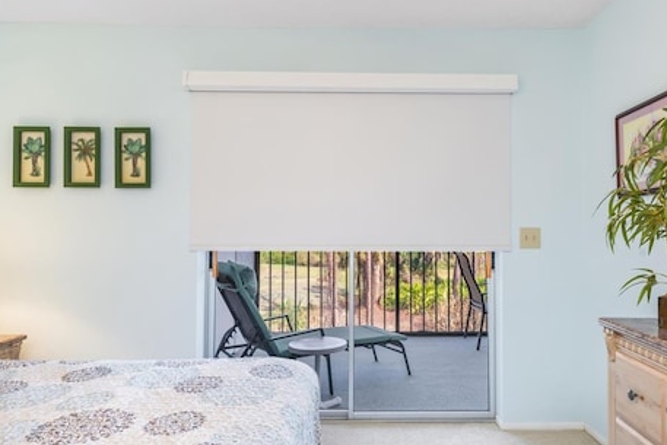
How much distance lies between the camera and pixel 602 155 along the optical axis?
2.56m

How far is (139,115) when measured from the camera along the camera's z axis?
9.93 feet

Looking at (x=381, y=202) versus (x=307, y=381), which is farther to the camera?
(x=381, y=202)

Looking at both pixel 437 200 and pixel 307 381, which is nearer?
pixel 307 381

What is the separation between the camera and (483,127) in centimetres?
282

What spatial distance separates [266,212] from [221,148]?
48 cm

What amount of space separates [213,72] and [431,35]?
135 cm

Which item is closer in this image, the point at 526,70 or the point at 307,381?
the point at 307,381

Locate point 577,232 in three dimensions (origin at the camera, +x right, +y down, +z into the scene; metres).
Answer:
(1.53, 0.06, 2.77)

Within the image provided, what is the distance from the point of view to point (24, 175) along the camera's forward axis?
3045 mm

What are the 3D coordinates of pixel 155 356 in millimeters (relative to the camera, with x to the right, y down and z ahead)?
(-1091, 838, 2976)

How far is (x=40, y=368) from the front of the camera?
6.19 feet

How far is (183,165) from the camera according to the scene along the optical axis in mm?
2985

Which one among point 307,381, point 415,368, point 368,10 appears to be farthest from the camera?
point 415,368

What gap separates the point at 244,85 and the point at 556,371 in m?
2.61

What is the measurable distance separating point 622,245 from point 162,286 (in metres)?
2.70

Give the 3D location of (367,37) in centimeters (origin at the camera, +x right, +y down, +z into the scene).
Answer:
(22, -115, 293)

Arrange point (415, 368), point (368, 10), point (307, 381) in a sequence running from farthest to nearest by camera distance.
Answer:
1. point (415, 368)
2. point (368, 10)
3. point (307, 381)

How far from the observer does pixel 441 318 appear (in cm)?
350

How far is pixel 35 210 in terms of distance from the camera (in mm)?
3053

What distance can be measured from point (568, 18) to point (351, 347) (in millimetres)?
2443

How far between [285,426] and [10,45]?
3.04 m

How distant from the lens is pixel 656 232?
1.49 meters
